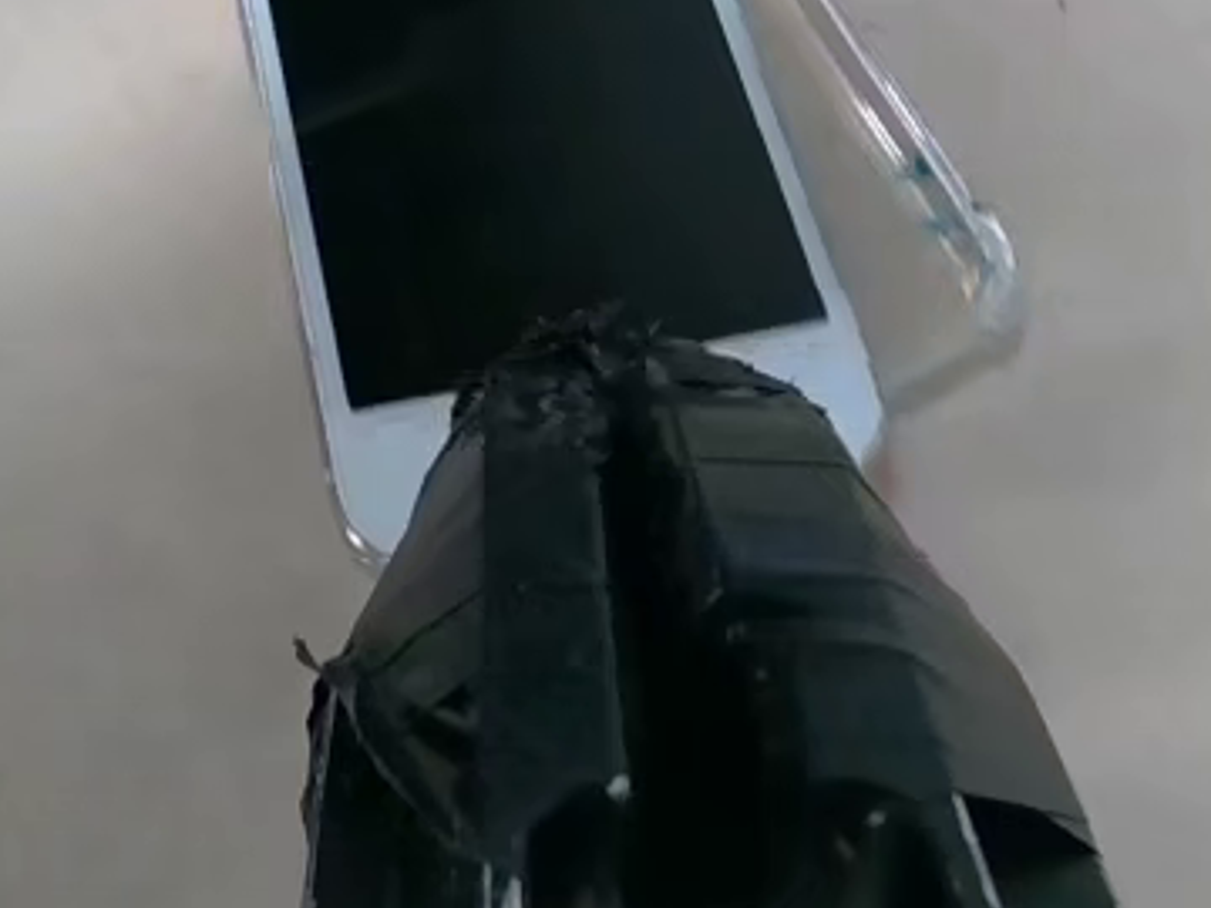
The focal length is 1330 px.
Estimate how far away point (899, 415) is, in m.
0.145
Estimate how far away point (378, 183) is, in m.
0.154
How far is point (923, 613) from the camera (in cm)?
6.5
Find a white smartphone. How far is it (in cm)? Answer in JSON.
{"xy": [502, 52], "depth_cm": 15.9}
